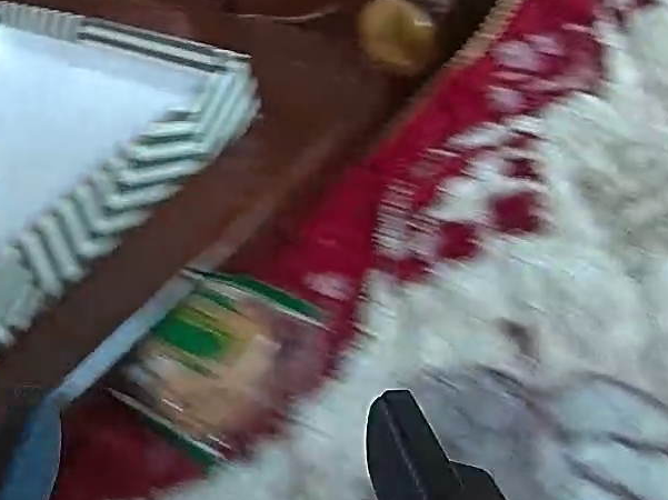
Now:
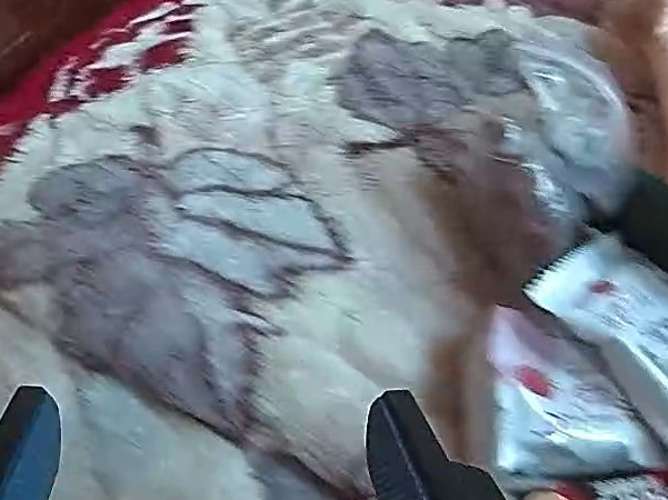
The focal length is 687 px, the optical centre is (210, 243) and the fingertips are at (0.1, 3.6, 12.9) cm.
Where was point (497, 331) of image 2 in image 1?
out of view
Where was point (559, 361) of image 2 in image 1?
out of view
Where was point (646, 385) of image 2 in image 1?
out of view
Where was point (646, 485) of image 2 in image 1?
out of view
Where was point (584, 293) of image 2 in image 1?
out of view
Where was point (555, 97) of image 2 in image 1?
out of view
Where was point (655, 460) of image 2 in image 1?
out of view
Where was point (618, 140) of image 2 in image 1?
out of view
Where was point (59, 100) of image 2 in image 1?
[398, 257]
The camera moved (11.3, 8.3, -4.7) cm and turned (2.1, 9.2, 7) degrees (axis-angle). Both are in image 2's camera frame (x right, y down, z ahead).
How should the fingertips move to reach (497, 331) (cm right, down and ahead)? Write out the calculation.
In image 1: out of view, so can't triangulate
Estimated depth ≈ 18.8 cm
Right of the camera ≈ 8.4 cm
Down from the camera ≈ 2.6 cm
Offset = (right, down, depth) - fingertips = (8.4, 2.6, 18.8) - (0.1, 3.6, 12.9) = (8.3, -1.0, 5.9) cm
Is that point where the fingertips would close? no
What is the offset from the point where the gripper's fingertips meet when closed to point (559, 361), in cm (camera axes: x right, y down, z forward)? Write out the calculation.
In image 1: out of view, so can't triangulate
Estimated depth ≈ 18.4 cm
Right of the camera ≈ 10.4 cm
Down from the camera ≈ 3.5 cm
Offset = (right, down, depth) - fingertips = (10.4, 3.5, 18.4) - (0.1, 3.6, 12.9) = (10.3, -0.1, 5.5) cm
Is that point where the fingertips would close? no
